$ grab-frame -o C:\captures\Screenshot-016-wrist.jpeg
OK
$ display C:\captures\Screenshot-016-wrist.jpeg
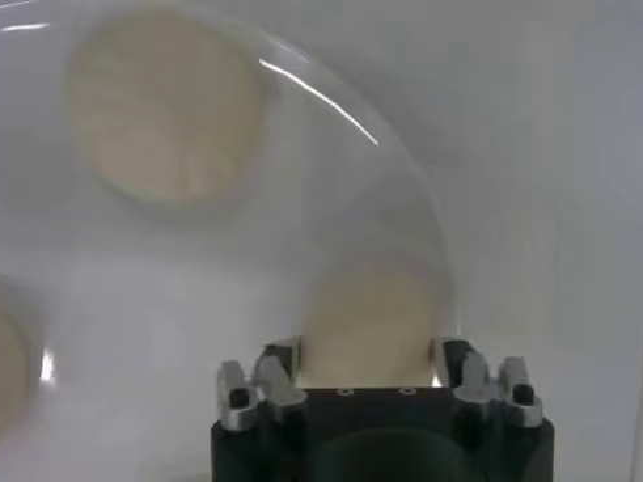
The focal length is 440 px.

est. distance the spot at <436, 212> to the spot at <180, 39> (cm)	15.9
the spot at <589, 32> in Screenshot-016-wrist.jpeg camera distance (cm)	27.7
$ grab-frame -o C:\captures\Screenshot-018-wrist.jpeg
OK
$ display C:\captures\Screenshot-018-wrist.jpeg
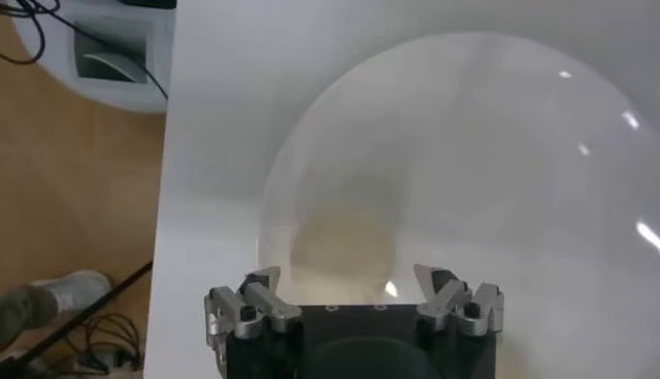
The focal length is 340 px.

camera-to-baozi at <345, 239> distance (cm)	26.4
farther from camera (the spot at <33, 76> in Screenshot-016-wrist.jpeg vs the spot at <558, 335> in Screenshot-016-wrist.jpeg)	spot at <558, 335> in Screenshot-016-wrist.jpeg
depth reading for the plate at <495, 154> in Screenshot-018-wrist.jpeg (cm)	25.5
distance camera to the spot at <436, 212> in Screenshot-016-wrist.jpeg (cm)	25.2
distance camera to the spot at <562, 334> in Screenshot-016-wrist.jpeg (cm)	28.0
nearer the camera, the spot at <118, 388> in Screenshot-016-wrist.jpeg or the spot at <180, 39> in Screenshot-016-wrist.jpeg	spot at <180, 39> in Screenshot-016-wrist.jpeg
